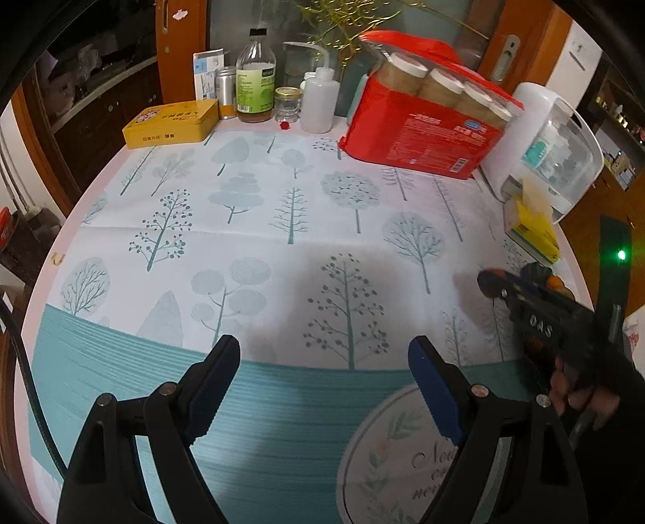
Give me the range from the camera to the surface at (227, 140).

about 36.8 centimeters

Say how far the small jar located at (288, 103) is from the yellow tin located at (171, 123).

about 22.0 centimeters

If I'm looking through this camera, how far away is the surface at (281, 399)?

about 19.5 centimeters

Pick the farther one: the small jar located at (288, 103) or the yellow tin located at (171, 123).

the small jar

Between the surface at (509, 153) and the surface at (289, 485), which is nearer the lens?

the surface at (289, 485)

